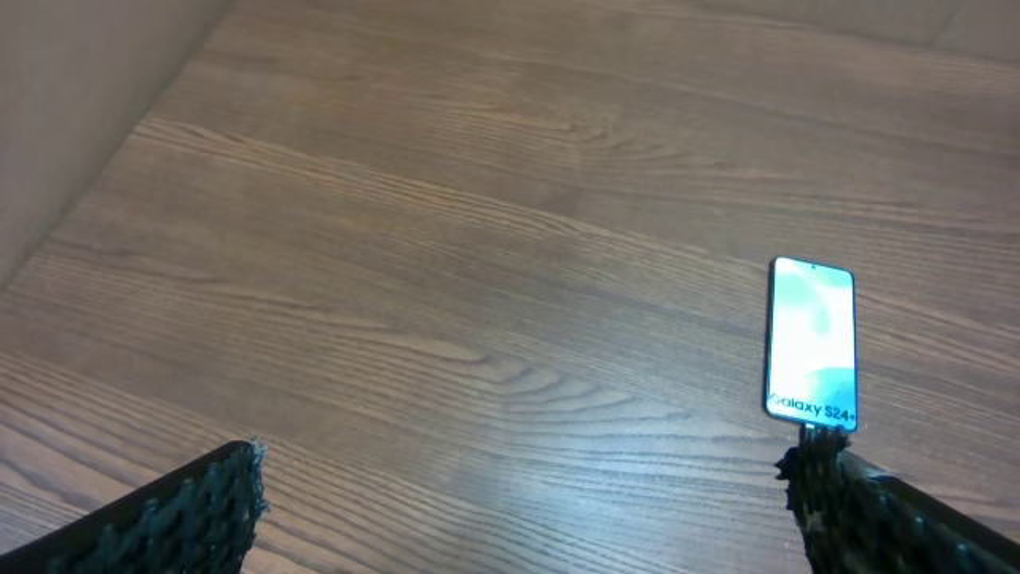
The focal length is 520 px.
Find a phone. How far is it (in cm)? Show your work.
Pixel: (813, 305)
Edge pixels: (767, 344), (855, 344)
Apparent size = 855 - 767 = 88 px
Physical size: about 8.0 cm
Depth = focal length * physical size / apparent size = 520 * 8.0 / 88 = 47.3 cm
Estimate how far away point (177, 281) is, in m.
0.491
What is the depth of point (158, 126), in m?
0.576
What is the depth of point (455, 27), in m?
0.648
